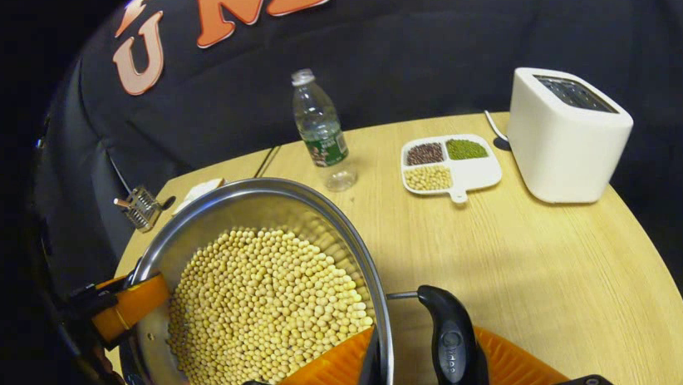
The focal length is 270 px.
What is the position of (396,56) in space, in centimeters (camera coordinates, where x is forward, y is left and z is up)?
(57.1, -10.9, 38.4)

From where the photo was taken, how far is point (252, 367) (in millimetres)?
171

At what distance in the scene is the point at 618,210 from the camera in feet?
0.763

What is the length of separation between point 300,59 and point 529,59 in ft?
1.925

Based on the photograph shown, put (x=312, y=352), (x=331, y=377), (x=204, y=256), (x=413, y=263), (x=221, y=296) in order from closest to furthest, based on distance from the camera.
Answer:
(x=331, y=377)
(x=312, y=352)
(x=221, y=296)
(x=204, y=256)
(x=413, y=263)

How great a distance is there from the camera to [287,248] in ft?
0.801

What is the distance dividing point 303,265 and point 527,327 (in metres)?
0.238

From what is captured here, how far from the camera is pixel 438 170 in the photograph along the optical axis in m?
0.412

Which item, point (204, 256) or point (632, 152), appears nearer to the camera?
point (204, 256)

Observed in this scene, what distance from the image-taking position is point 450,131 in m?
0.539

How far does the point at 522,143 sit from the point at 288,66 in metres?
0.585

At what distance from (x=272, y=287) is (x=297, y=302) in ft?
0.099

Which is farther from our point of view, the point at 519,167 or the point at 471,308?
the point at 519,167

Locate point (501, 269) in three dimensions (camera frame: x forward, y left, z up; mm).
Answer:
(259, -184, -103)

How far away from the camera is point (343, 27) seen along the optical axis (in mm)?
530

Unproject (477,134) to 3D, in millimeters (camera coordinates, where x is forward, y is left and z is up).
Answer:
(498, -278, 146)

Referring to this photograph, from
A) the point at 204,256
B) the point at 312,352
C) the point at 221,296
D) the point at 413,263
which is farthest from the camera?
the point at 413,263

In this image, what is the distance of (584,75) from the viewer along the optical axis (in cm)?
43.3

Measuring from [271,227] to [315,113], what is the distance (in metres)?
0.215

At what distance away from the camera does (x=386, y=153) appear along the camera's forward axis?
21.43 inches

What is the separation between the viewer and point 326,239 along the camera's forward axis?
217 millimetres

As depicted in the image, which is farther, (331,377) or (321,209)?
(321,209)

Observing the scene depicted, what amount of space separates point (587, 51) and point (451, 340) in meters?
0.831
